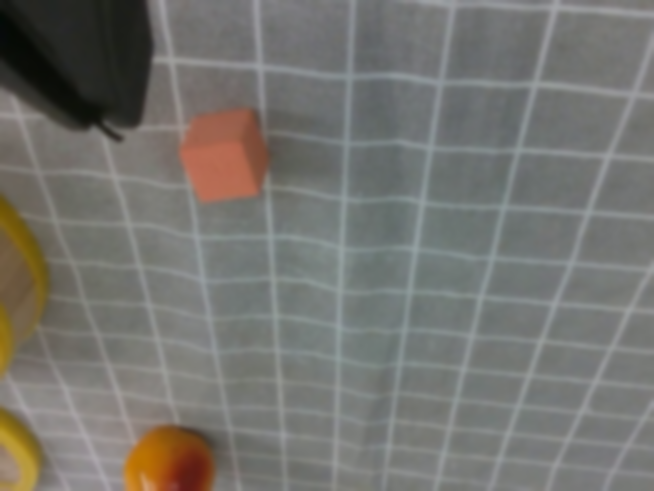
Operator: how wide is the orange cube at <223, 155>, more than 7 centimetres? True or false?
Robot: False
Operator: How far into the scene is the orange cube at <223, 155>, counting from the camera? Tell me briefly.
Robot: 32.2 centimetres, roughly.
